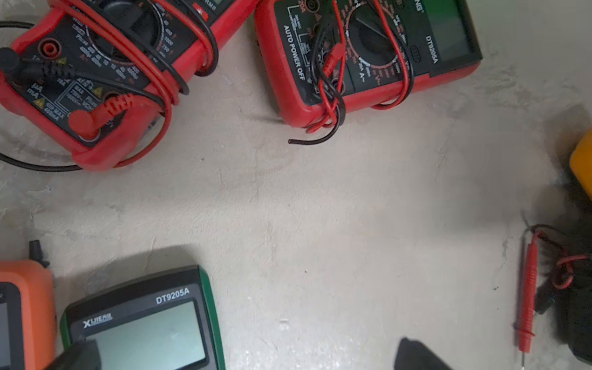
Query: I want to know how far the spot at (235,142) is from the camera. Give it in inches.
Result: Approx. 8.8 in
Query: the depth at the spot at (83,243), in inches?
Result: Approx. 7.1 in
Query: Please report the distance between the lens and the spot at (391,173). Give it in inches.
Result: Approx. 10.7 in
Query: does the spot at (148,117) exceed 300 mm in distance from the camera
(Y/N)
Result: N
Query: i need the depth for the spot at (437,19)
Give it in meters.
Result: Approx. 0.257 m
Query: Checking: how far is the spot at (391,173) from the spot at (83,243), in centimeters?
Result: Approx. 23.4 cm
